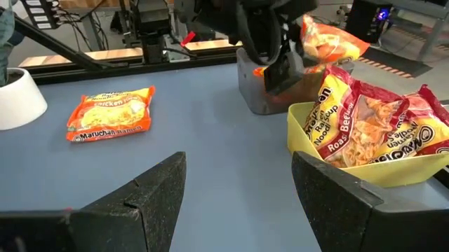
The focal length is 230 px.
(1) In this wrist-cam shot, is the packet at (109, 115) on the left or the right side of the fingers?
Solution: Left!
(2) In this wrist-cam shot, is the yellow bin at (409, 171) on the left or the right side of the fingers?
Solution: Right!
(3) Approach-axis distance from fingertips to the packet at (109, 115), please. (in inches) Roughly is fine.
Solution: 10 inches ahead.
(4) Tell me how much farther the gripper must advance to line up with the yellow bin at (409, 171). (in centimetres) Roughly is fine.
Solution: 14 centimetres along the approach axis.
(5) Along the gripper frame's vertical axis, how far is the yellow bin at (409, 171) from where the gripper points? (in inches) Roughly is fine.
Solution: Move the gripper 4 inches down.
